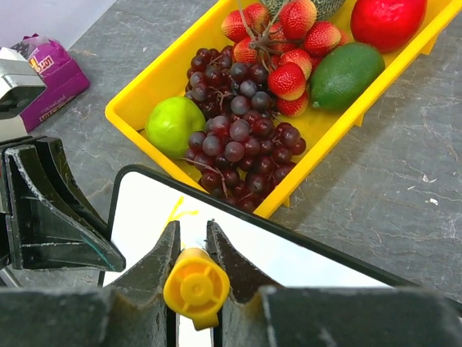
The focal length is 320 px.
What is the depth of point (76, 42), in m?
0.58
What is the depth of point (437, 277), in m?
0.29
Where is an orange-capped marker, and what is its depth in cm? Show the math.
Pixel: (197, 283)
Endpoints: (179, 314), (218, 266)
Apparent span = √((218 − 179)² + (314 − 266)²) = 62 px
True span ≈ 1.4 cm
Distance from the camera = focal length × true span ÷ apparent span = 320 × 1.4 ÷ 62 = 7.2 cm
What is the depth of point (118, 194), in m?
0.25
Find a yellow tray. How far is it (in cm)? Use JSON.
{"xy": [163, 80], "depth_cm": 42.3}
